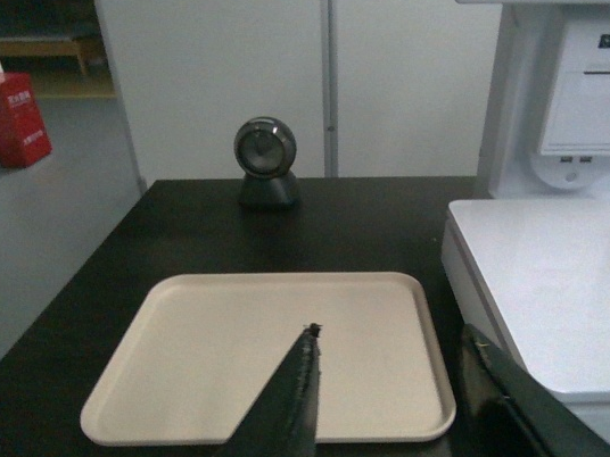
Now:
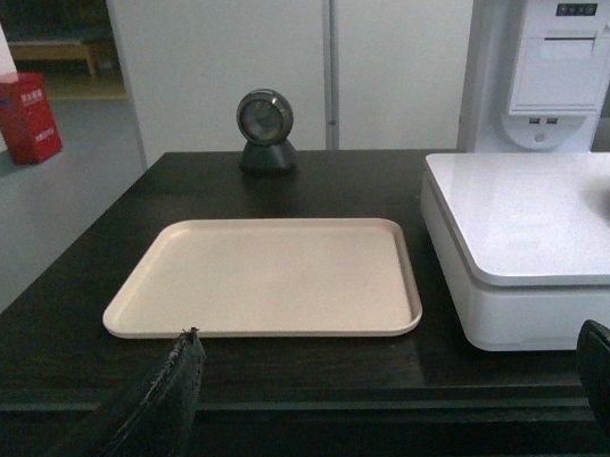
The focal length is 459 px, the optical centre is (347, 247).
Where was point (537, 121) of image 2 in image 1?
[570, 159]
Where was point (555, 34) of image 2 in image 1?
[596, 68]
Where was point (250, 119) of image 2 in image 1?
[250, 150]
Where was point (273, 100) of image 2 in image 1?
[274, 130]
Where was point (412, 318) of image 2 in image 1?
[445, 417]
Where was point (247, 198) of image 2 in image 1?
[247, 241]
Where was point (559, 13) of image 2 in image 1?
[602, 44]
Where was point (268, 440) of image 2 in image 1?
out of view
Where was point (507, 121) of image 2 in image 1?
[536, 159]
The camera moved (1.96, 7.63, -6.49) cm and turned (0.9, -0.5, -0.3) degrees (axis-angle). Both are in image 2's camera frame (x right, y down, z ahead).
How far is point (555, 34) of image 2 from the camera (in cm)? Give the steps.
In image 1: (596, 68)
Lens distortion: small
With the camera's turn undone = (596, 68) rotated by (-0.9, 0.5, 0.3) degrees = (601, 77)
Shift in x = 601 - 555 = 46 px
Pixels from centre = 601 - 347 = 254 px
Depth = (focal length * move right - pixels from centre * move ahead) / shift = (459 * 1.96 - 254 * (-6.49)) / 46 = (899.64 - (-1648.46)) / 46 = 2548.1 / 46 = 55.4 cm
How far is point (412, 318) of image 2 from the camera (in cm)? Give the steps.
In image 1: (445, 417)
Lens distortion: small
With the camera's turn undone = (445, 417) rotated by (-0.9, 0.5, 0.3) degrees = (449, 426)
Shift in y = 426 - 318 = 108 px
Pixels from centre = 426 - 247 = 179 px
Depth = (focal length * move down - pixels from centre * move ahead) / shift = (459 * 7.63 - 179 * (-6.49)) / 108 = (3502.17 - (-1161.71)) / 108 = 4663.88 / 108 = 43.2 cm
